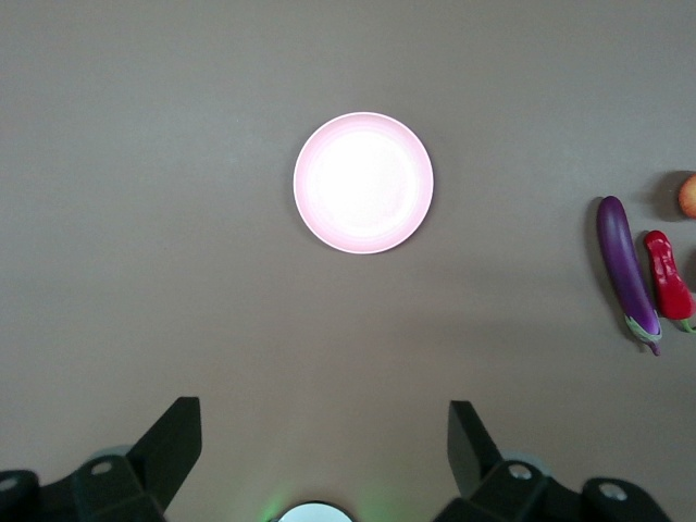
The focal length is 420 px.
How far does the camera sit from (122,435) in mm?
701

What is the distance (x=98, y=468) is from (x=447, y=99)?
1.986ft

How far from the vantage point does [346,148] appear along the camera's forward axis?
607 millimetres

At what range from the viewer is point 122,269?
2.154ft

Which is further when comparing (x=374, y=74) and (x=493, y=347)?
(x=493, y=347)

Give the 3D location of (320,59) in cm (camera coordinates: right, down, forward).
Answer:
(-4.4, -29.3, 59.6)

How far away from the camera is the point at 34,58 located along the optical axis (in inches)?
24.05

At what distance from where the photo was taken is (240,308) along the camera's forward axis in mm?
659

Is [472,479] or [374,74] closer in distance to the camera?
[472,479]

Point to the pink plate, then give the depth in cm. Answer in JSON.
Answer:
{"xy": [364, 183], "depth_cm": 61.5}

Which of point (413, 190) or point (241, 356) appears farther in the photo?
point (241, 356)

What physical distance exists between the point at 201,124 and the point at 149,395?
17.37 inches

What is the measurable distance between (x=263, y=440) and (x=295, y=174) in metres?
0.434

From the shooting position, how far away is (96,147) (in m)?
0.628

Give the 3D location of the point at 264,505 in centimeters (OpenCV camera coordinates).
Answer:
(-14.7, 40.7, 71.1)

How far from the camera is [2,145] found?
2.074 ft

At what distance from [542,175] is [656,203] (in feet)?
0.570

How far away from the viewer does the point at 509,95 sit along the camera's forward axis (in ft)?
1.950
